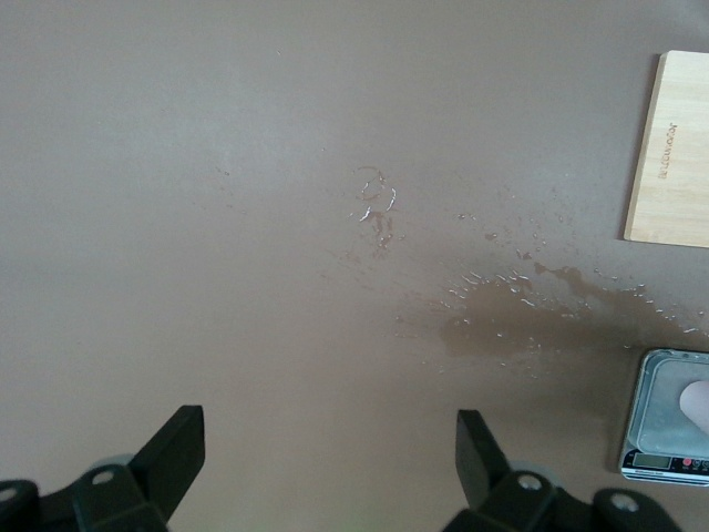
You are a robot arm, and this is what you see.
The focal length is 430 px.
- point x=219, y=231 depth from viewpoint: 590 millimetres
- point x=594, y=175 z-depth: 571 millimetres
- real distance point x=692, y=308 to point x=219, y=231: 674 millimetres
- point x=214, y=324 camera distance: 614 millimetres
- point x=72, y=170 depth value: 577 millimetres
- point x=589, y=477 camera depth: 652 millimetres
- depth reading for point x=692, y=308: 603 millimetres
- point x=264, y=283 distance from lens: 603 millimetres
